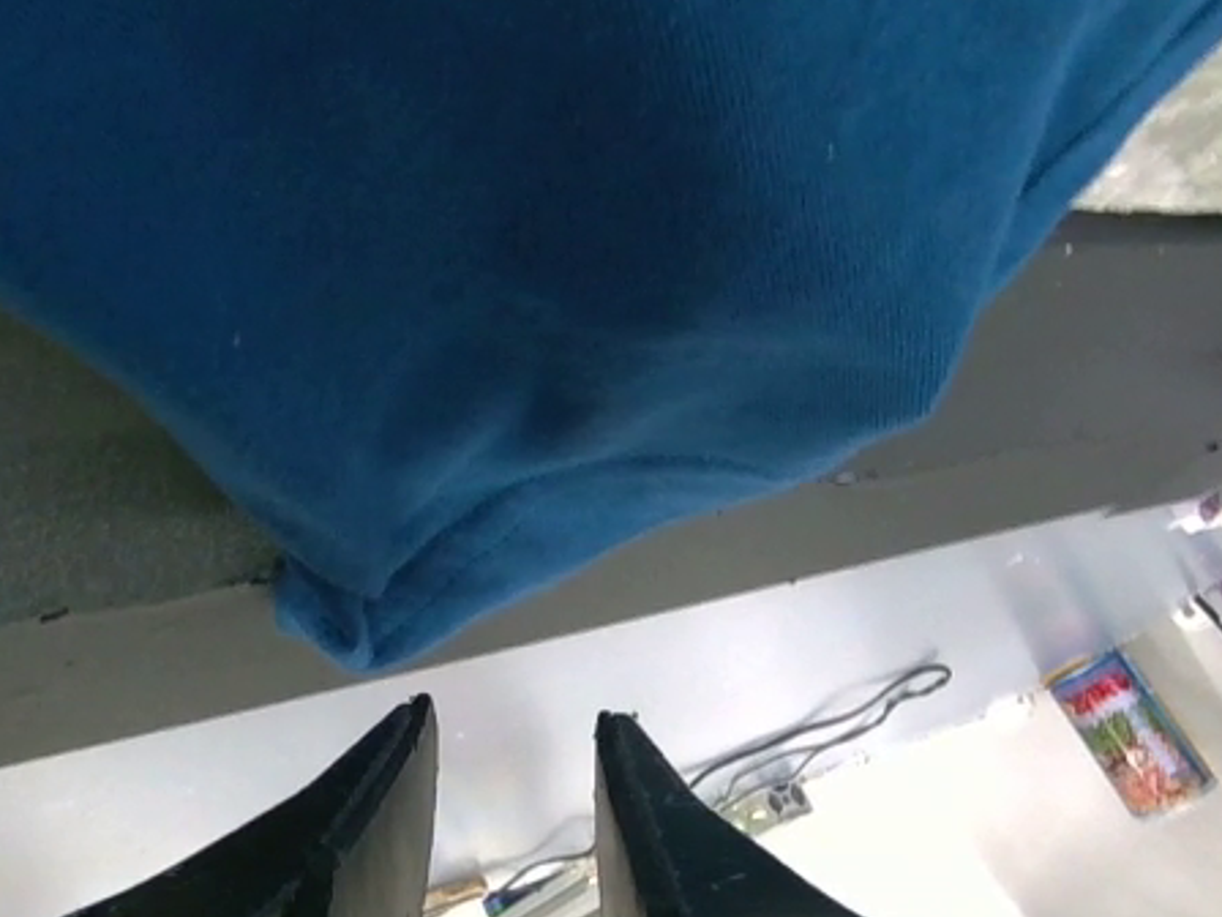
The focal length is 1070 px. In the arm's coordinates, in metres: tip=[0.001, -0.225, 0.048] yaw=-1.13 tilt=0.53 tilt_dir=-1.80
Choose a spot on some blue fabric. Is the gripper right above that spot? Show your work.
Blue fabric: pixel (508, 257)
Spot straight below the gripper: (442, 565)
Gap right in the picture ~ 0.014 m
Gap up in the picture ~ 0.060 m
Picture right, in the arm's axes = (cos(yaw), sin(yaw)) = (cos(-1.13), sin(-1.13)) = (0.427, -0.904)
Picture up, in the arm's axes = (-sin(yaw), cos(yaw)) = (0.904, 0.427)
Move = gap right * picture right + gap up * picture up = 0.014 * (0.427, -0.904) + 0.060 * (0.904, 0.427) = (0.060, 0.013) m
Target = tip + move = (0.001, -0.225) + (0.060, 0.013) = (0.061, -0.212) m
Length of the move = sqrt(0.060**2 + 0.013**2) = 0.061 m
Lined up (within 0.02 m)? 0.061 >= 0.02, so no
